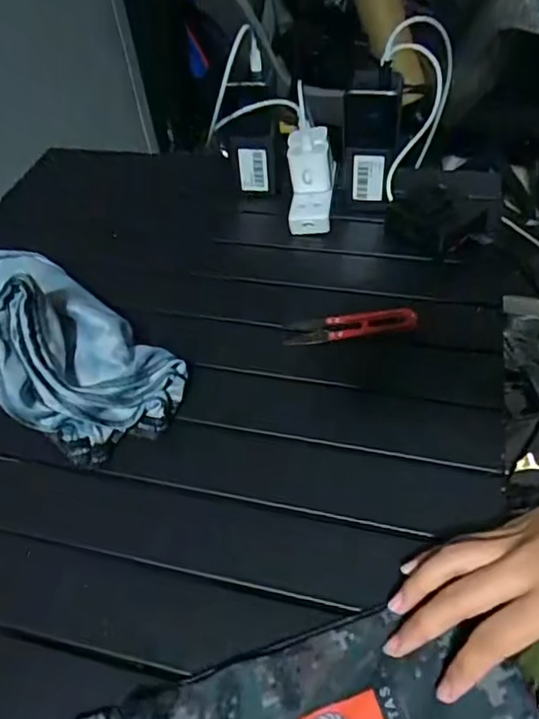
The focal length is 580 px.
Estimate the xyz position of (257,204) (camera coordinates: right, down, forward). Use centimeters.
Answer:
(-1.3, -17.4, 64.9)

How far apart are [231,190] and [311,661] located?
48.7cm

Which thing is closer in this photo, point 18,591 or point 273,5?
point 18,591

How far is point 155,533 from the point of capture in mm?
400

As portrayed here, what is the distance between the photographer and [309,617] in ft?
1.158

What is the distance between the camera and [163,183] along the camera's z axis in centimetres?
64.3

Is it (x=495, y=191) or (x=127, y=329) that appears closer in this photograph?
(x=127, y=329)

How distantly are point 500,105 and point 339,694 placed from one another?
3.888ft

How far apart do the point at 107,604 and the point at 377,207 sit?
46.1cm

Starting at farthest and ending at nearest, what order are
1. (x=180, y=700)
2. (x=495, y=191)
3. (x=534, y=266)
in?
(x=495, y=191) → (x=534, y=266) → (x=180, y=700)

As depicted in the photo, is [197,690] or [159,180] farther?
[159,180]

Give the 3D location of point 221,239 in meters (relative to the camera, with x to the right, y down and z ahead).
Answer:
(-0.053, -0.134, 0.641)

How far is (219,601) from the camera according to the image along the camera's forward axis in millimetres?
366

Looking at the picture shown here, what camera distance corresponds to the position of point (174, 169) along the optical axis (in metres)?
0.639

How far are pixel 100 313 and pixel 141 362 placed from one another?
0.204 ft

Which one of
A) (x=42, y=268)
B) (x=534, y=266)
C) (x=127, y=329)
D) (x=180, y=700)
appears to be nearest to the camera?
(x=180, y=700)

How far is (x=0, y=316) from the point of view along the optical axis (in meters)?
0.416

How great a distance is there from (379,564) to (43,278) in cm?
37.7

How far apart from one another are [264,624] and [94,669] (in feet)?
0.342

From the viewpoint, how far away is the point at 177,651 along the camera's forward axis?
34.9cm

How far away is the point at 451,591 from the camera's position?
313mm

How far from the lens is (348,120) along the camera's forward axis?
115.4 centimetres

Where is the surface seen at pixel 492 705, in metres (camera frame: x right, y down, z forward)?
(0.119, 0.185, 0.308)
